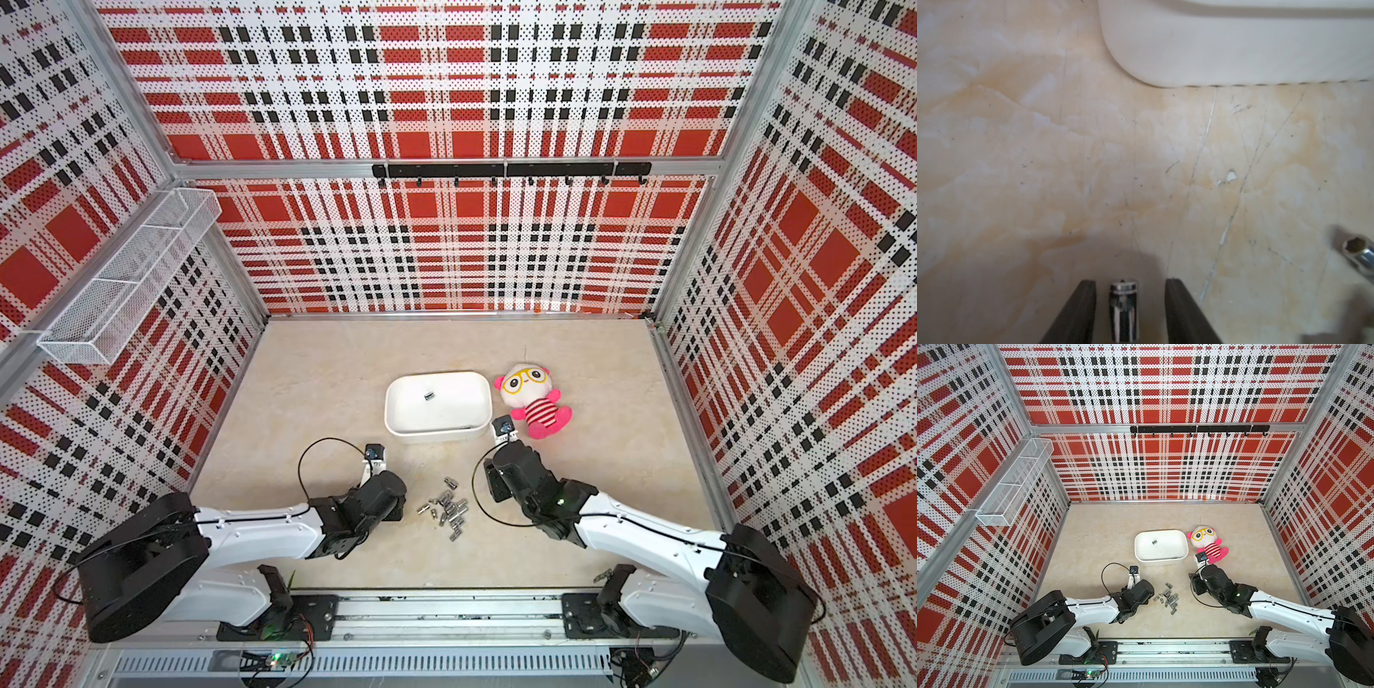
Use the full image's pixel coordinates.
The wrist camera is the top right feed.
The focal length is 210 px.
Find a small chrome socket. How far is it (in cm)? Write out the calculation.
Pixel: (1125, 311)
Opposite edges: (1108, 312), (1136, 311)
Apparent span = √((1136 - 1108)² + (312 - 311)²) = 28 px
Real span ≈ 1.2 cm
Depth = focal length · real span / apparent span = 210 · 1.2 / 28 = 9.0 cm
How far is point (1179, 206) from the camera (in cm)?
11.6
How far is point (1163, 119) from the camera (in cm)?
12.9
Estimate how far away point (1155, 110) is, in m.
0.130
